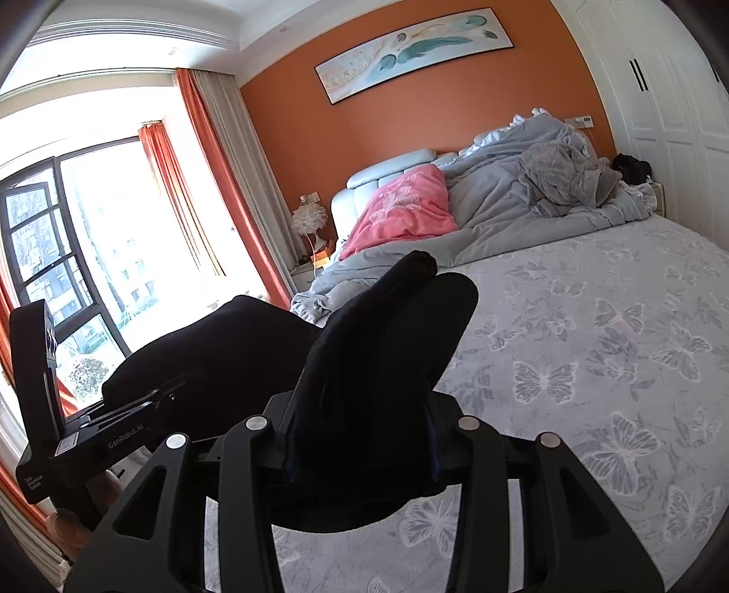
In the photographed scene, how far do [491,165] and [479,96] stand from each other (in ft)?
2.355

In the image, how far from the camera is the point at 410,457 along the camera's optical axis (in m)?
0.080

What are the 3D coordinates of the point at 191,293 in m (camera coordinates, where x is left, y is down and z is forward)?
(1.469, -0.021, 2.074)

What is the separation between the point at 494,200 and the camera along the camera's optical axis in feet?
3.771

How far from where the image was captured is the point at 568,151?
87.5cm

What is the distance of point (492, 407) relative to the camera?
41.2 cm

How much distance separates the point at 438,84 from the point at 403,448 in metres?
2.125

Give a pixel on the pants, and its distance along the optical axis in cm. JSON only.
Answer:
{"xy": [378, 347], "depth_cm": 10.4}

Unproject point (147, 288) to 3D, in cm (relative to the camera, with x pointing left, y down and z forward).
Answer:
(173.9, -5.7, 177.6)

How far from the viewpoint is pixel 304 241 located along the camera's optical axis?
2.420m

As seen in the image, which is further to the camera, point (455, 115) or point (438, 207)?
point (455, 115)

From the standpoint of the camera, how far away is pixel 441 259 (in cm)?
102.9

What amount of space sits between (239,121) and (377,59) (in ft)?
4.049

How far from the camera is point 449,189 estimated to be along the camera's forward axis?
4.314 feet

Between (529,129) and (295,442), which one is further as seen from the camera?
(529,129)

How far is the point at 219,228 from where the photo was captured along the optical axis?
204.7cm

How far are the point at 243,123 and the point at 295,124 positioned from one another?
1.584 feet

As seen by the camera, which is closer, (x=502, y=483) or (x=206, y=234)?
(x=502, y=483)
